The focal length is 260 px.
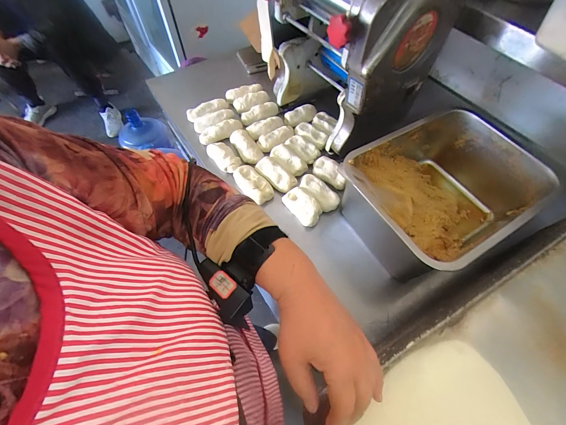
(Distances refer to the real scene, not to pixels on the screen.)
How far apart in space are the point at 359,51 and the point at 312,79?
11.92 inches

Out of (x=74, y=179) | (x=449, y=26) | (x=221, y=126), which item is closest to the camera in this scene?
(x=74, y=179)

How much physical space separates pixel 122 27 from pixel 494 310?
2.602m

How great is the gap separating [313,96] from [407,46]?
14.80 inches

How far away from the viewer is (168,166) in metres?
0.291

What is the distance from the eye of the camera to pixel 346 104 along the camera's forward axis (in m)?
0.542

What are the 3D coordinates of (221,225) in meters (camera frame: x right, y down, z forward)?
(-0.066, 0.013, 0.283)

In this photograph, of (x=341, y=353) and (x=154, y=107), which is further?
(x=154, y=107)

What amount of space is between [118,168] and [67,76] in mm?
1821

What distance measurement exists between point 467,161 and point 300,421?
106.5cm

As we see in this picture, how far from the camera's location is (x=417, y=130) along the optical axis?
561 millimetres

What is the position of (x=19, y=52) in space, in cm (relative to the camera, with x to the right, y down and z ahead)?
(-139.1, -84.2, 138.5)

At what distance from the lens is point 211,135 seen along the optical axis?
69.6cm

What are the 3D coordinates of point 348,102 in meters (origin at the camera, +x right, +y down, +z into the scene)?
(0.133, -0.222, 0.535)

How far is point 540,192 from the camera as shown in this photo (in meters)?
0.509

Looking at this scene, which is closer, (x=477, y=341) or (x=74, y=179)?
(x=74, y=179)

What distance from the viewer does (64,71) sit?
4.881ft

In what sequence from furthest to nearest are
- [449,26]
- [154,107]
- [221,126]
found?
[154,107] > [221,126] > [449,26]

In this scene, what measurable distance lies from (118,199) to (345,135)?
513 millimetres

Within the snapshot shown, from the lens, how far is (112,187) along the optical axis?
0.759 feet

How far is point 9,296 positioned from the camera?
0.469 ft

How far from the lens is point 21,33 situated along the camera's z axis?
1297 mm

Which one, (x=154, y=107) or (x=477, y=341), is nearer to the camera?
(x=477, y=341)
